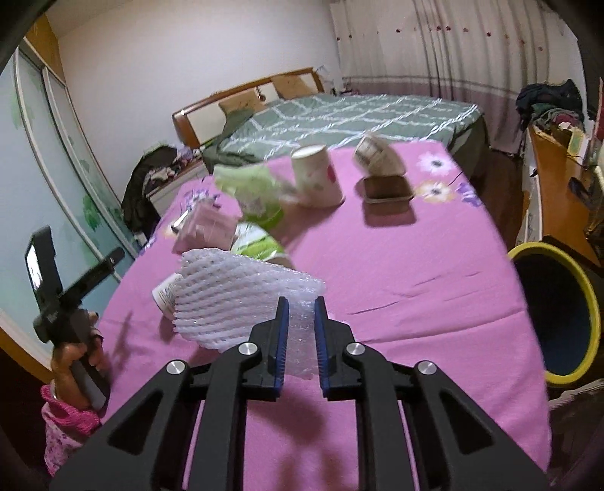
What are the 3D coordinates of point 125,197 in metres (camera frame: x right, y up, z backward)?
(-1.600, 0.465, -1.663)

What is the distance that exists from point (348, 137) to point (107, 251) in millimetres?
1457

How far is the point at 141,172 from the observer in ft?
5.170

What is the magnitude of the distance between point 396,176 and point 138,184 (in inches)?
80.88

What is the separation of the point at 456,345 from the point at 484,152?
2.055 m

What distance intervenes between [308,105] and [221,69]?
3.459ft

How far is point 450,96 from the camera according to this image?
1.864 meters

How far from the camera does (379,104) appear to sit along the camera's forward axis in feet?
5.405

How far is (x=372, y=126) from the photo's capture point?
116.3cm

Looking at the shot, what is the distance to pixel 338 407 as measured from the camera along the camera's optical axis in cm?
14.6

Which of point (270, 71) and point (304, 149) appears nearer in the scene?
point (304, 149)

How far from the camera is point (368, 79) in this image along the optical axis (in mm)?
2519

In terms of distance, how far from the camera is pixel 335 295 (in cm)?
22.8

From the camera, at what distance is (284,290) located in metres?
0.136

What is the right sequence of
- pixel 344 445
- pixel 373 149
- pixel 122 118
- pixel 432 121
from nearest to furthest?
pixel 344 445
pixel 373 149
pixel 432 121
pixel 122 118

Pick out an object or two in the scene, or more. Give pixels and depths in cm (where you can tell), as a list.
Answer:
- brown tray (387,189): 31.5 cm
- pink flowered cloth (415,283): 20.9 cm
- white foam fruit net (227,298)
- pink milk carton (206,229): 22.4 cm

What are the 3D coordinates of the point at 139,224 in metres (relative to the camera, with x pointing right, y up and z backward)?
(-1.419, 0.204, -1.698)

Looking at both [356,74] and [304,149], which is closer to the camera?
[304,149]
